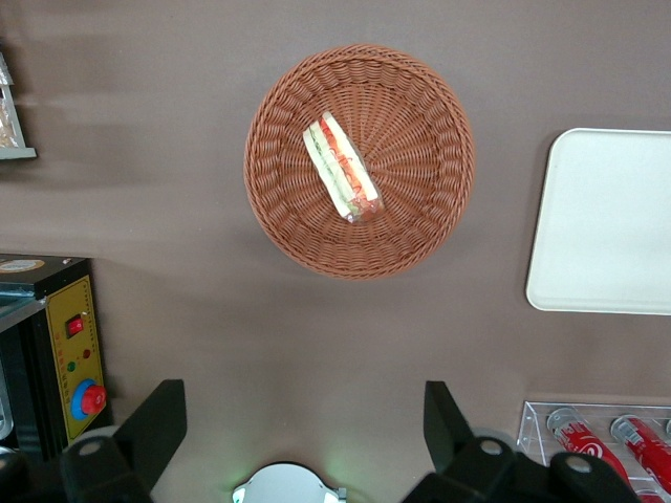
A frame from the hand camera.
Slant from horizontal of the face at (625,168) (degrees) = 1
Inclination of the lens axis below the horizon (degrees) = 74
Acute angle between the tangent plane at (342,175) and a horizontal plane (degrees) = 43
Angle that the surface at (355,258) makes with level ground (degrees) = 53
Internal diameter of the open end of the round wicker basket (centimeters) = 27.4
